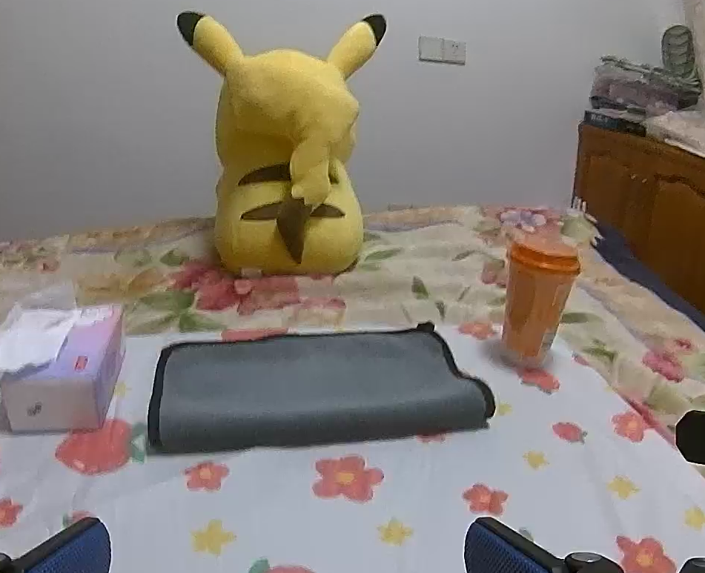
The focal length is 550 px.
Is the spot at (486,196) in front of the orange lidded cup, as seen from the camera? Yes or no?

No.

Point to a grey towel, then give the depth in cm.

(316,387), 50.1 cm

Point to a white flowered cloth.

(346,549)

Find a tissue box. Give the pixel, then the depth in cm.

(63,365), 42.1 cm

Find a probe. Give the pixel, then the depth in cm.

I'd need a view that shows the probe, and this one doesn't.

